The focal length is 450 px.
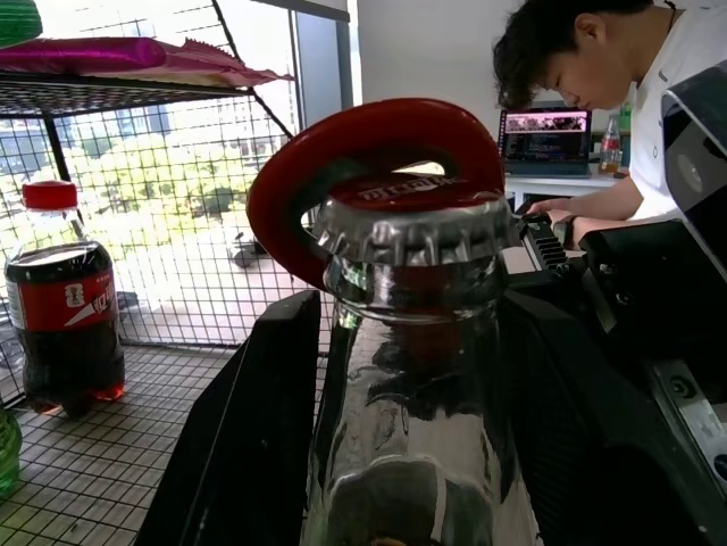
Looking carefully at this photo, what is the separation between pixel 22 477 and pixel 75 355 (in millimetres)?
74

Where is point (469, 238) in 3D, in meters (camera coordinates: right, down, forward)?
(0.016, -0.005, 0.068)

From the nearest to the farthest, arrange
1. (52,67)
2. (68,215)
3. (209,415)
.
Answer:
(209,415), (52,67), (68,215)

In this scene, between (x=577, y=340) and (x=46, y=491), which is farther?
(x=46, y=491)

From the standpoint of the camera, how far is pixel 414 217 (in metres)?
0.07

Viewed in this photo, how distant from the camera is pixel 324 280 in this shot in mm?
82

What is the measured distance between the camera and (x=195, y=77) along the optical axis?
0.23 metres

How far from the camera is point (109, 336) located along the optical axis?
0.31 m

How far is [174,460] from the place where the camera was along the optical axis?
6.2 centimetres

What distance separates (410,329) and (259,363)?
2.5 cm

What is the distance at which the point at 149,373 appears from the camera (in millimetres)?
361

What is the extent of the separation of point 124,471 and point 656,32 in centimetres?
104.3

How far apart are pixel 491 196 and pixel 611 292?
0.253 feet

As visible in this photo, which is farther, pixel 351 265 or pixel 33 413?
pixel 33 413

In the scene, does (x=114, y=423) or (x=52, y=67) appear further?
(x=114, y=423)

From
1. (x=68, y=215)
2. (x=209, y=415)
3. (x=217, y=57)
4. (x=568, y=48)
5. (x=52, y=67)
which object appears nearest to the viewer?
(x=209, y=415)

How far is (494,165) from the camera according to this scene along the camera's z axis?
0.08 meters

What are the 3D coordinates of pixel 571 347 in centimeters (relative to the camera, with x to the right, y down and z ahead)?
(3.3, 1.2, 7.1)

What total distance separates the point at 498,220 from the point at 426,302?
1.7 cm

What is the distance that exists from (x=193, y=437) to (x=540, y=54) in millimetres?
971

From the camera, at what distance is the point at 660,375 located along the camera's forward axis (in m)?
0.12

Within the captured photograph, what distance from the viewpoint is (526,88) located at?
2.881 ft

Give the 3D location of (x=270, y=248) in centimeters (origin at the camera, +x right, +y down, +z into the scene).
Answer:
(-1.7, -0.5, 8.3)
